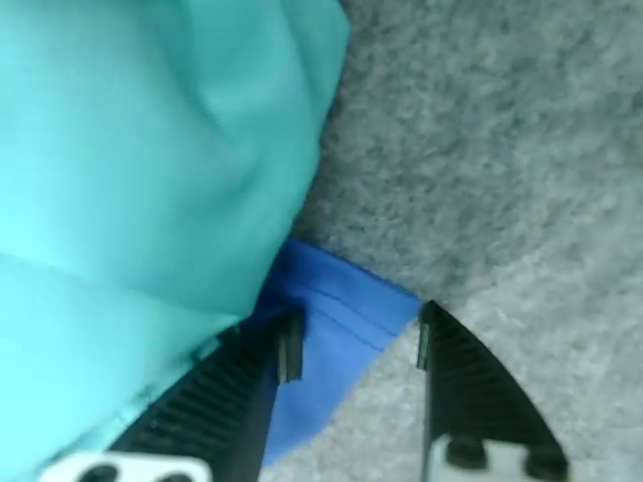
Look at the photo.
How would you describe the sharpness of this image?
Blurry and soft
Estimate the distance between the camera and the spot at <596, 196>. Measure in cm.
11 centimeters
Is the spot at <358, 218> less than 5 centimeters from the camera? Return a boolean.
false
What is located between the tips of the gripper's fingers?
The corner of a piece of blue fabric is between the fingertips.
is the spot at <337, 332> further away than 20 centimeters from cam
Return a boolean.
false
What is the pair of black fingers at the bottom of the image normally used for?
The pair of fingers is normally used for grasping and picking up objects.
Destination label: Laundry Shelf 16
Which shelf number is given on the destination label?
Shelf 16
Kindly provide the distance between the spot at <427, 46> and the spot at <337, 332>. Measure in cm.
7 centimeters
